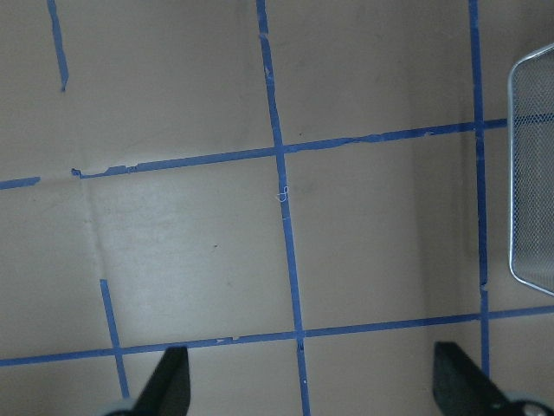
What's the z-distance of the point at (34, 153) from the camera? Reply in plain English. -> Roughly 495 millimeters.
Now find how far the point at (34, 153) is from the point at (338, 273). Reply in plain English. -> It comes to 408 millimeters.
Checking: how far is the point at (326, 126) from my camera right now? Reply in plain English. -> The point at (326, 126) sits about 478 millimeters away.
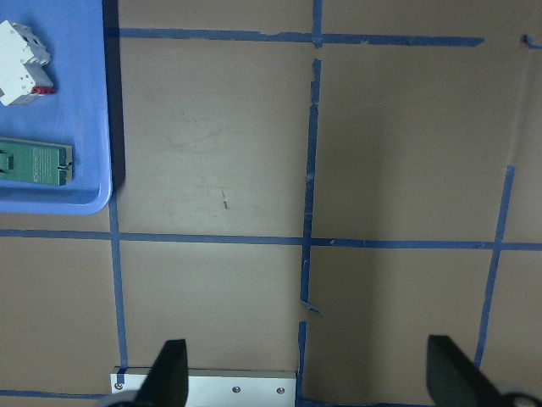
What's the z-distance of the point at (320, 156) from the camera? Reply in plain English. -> Roughly 465 millimeters.
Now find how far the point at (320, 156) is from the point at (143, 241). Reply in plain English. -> It comes to 244 millimeters.
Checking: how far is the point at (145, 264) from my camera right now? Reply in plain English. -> The point at (145, 264) sits about 499 millimeters away.
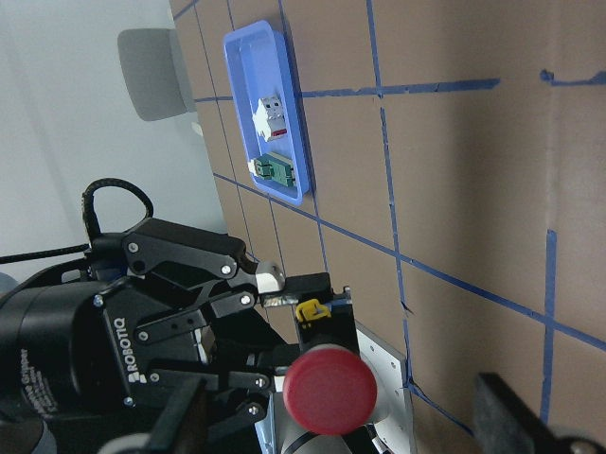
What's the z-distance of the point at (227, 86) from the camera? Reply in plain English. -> Roughly 1066 millimeters.
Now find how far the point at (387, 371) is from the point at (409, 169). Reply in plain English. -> It comes to 391 millimeters.
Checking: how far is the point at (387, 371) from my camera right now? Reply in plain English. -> The point at (387, 371) sits about 772 millimeters away.
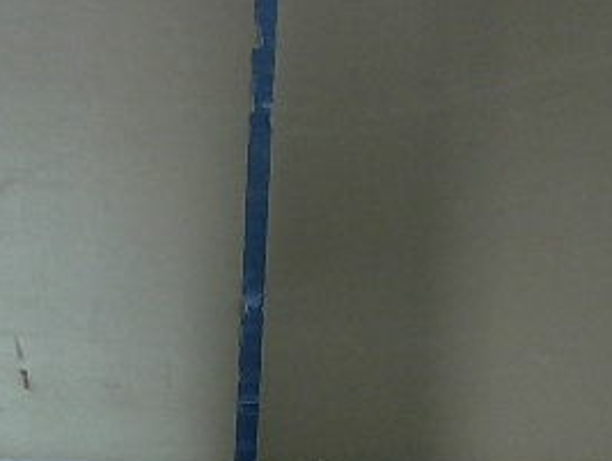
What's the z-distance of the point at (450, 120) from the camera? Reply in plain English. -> Roughly 478 millimeters.
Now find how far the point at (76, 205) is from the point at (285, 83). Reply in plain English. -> It comes to 104 millimeters.
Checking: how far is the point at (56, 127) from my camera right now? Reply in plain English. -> The point at (56, 127) sits about 454 millimeters away.
